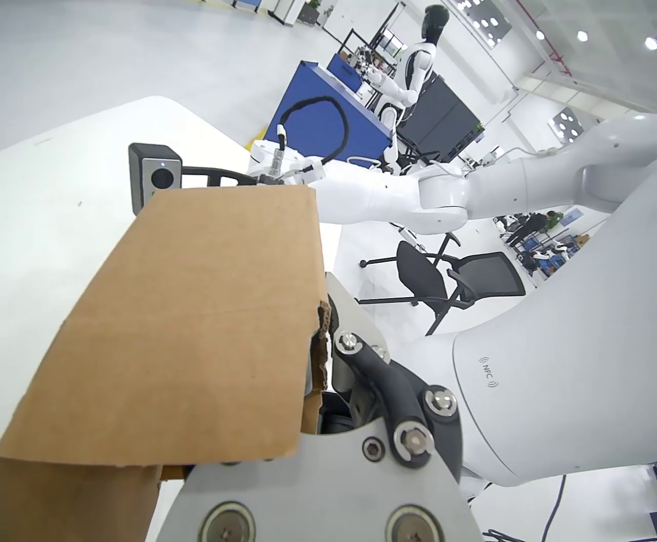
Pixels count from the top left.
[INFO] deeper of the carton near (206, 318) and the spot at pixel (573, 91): spot at pixel (573, 91)
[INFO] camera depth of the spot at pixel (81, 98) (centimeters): 131
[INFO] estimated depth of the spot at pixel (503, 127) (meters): 4.98
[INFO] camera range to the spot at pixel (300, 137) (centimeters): 141
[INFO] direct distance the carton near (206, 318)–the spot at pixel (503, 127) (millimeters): 7080
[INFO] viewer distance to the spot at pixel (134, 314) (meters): 0.07
